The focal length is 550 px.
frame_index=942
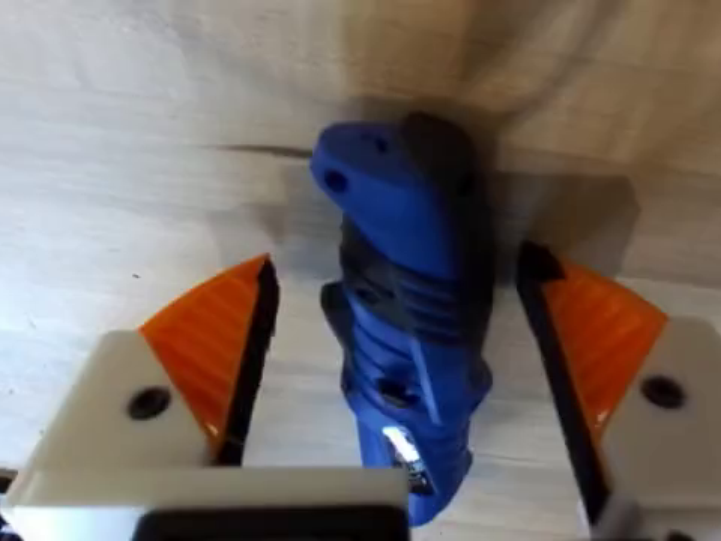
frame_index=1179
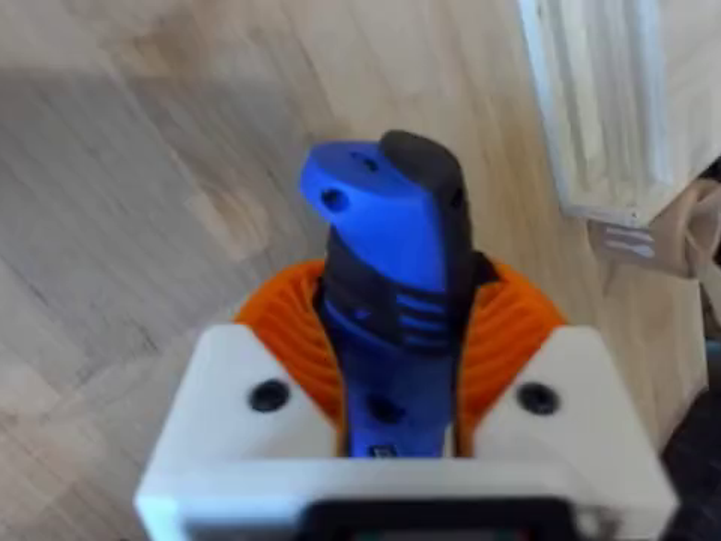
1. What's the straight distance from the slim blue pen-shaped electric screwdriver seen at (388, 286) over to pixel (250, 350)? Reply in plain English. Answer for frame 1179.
I'd say 4.4 centimeters.
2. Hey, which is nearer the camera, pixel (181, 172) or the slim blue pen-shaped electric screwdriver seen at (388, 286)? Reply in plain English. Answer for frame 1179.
That's the slim blue pen-shaped electric screwdriver seen at (388, 286).
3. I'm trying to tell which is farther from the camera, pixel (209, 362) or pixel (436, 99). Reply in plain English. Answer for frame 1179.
Pixel (436, 99) lies farther out.
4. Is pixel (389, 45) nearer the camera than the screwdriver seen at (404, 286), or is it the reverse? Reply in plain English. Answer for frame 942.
Pixel (389, 45) is closer to the camera.
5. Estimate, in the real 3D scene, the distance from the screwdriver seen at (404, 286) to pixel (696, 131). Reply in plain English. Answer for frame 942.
It comes to 10.3 centimeters.
